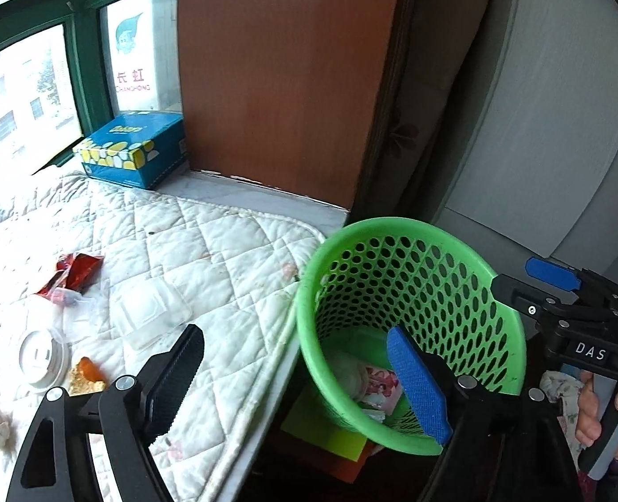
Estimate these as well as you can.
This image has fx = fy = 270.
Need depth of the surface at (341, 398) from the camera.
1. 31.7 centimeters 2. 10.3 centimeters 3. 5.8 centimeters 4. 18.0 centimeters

4. 18.0 centimeters

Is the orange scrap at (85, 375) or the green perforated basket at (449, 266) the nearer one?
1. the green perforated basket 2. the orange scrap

2. the orange scrap

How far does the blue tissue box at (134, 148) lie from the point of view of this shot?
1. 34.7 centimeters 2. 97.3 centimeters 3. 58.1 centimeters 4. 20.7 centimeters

1. 34.7 centimeters

